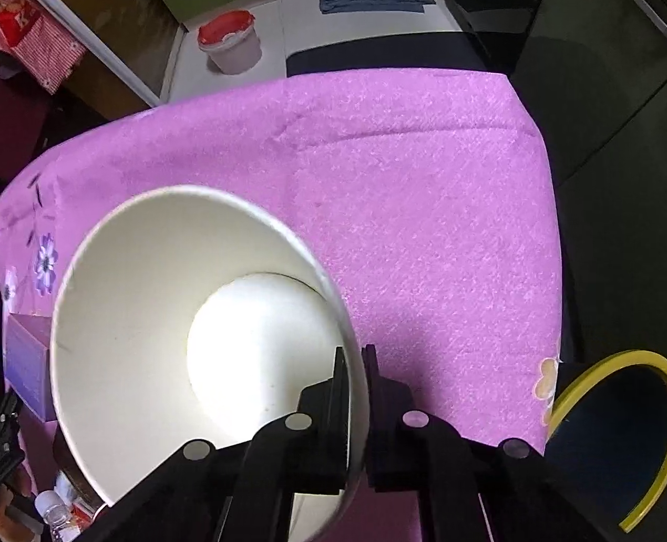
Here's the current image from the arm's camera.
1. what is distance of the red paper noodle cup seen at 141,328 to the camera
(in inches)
5.5 inches
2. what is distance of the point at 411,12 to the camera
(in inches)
41.3 inches
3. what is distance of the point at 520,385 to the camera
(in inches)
6.0 inches
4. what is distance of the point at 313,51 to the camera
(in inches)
42.6 inches
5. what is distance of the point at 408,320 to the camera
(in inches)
6.6 inches
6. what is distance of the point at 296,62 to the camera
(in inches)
42.8 inches
